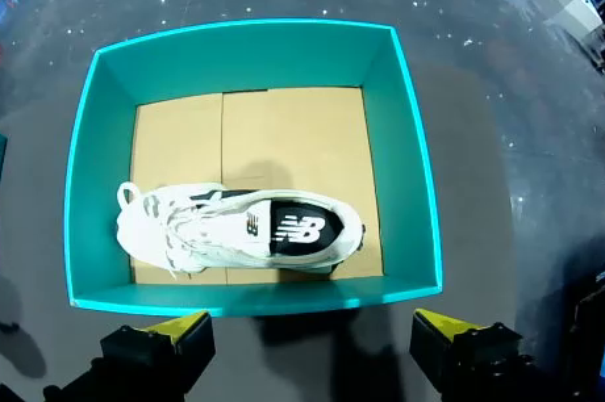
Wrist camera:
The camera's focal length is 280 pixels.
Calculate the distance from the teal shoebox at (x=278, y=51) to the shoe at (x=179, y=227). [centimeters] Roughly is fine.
Approximately 24 cm.

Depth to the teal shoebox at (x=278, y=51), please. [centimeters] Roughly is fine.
30 cm from the camera.

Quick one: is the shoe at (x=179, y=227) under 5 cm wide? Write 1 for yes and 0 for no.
0

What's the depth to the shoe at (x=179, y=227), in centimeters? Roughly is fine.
Looks like 26 cm.

